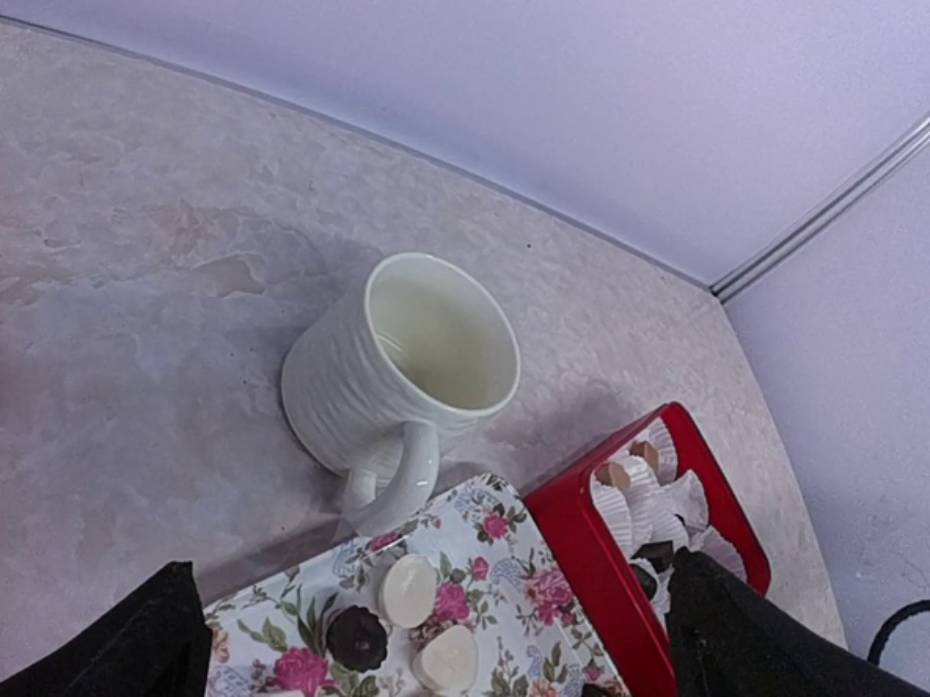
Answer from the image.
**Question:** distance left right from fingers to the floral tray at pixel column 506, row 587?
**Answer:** About 4.4 cm right.

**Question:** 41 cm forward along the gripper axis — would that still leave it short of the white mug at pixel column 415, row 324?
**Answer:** Nope.

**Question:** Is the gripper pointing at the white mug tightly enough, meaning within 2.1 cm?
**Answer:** Nope.

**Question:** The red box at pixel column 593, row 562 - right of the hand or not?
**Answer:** Yep.

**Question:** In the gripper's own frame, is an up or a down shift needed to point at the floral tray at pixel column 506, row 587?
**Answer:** The gripper should go down.

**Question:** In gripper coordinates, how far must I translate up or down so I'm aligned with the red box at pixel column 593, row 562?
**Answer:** Go 16.5 cm down.

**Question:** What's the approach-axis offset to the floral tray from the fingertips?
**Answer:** It's 13.2 cm.

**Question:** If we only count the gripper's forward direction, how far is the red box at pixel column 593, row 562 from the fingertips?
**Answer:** Still 13.6 cm.

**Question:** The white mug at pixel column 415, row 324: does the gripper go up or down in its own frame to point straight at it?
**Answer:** Go down.

